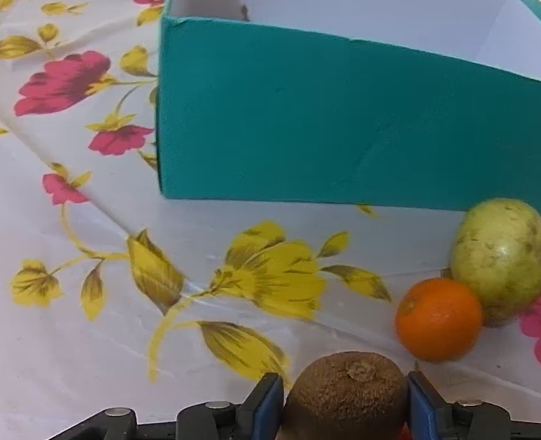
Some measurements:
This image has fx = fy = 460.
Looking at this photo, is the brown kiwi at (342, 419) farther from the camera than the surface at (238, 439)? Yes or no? yes
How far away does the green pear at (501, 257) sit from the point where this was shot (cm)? 19.7 cm
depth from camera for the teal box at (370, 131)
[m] 0.222 m
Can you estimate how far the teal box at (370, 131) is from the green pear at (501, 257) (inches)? 3.5 in
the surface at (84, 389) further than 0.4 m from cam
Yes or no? no
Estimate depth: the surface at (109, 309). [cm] 20.4 cm
